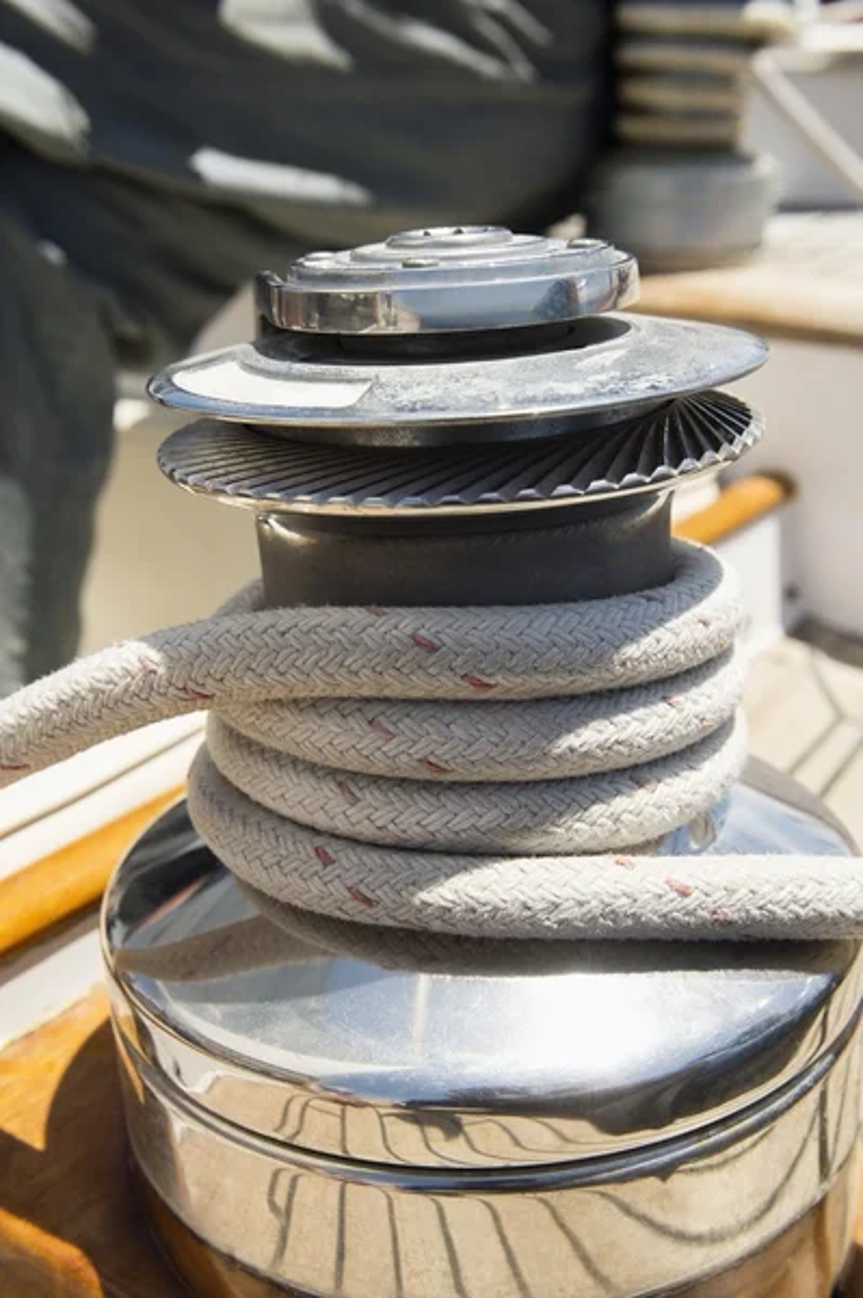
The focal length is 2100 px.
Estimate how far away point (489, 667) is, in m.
0.511
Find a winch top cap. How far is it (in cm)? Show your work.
Position in the image: (448, 282)
Opposite edges: (258, 295), (634, 269)
Size in pixels = sqrt((634 - 258)**2 + (295 - 269)**2) = 377 px
Actual size ~ 9.3 cm
Distance = focal length * actual size / size in pixels = 2100 * 9.3 / 377 = 51.8 cm
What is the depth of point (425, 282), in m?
0.510
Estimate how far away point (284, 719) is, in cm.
53.2
